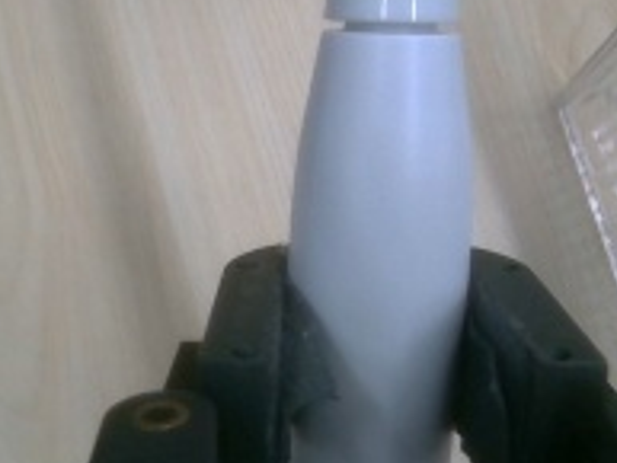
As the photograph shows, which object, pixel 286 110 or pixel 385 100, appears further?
pixel 286 110

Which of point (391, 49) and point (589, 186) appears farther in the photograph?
point (589, 186)

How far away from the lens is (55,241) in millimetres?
186

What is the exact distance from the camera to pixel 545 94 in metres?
0.219

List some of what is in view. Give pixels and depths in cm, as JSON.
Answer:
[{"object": "white electric toothbrush", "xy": [382, 269], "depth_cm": 8.6}]

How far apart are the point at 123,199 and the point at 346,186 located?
0.393ft

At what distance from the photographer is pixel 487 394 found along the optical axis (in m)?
0.084

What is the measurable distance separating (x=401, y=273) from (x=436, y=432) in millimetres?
24

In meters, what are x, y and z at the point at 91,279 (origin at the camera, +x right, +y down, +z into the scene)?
(-0.058, 0.013, 0.185)

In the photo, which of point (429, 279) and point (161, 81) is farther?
point (161, 81)

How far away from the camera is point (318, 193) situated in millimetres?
87

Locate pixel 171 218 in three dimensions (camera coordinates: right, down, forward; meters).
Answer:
(-0.038, -0.003, 0.192)

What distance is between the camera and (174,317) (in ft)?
0.608

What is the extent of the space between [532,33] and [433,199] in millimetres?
161

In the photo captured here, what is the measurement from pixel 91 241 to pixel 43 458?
57 millimetres

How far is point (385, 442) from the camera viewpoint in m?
0.091

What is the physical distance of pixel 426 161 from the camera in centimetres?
8.4

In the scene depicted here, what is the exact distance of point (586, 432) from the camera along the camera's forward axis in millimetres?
73
